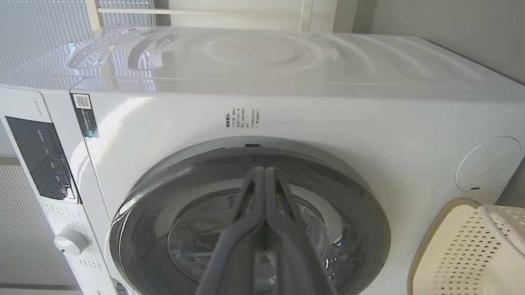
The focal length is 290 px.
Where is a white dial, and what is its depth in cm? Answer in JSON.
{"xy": [71, 241], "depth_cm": 49.7}
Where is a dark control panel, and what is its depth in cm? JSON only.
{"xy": [43, 156], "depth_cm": 42.1}
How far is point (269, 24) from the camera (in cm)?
111.3
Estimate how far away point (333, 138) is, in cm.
40.9
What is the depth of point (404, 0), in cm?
82.0
